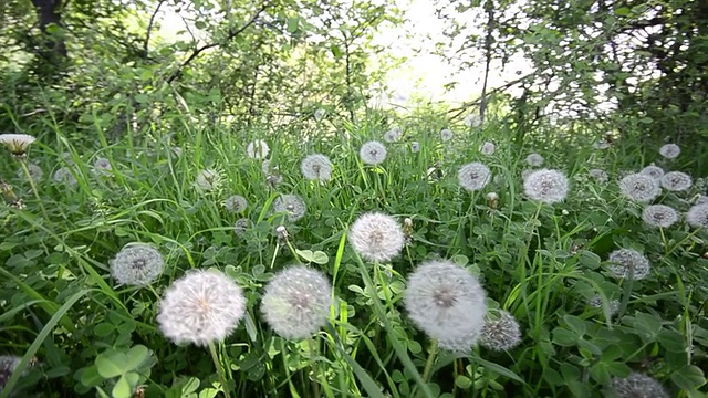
Operator: how wide would u say the white dandelion puff @ (446,304) is
I need it in centimetres. Return JSON.
Robot: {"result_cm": 4.7}
Operator: How far off is the white dandelion puff @ (446,304) from whoever took this picture, in centimetres? Return JSON.
Robot: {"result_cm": 26.1}
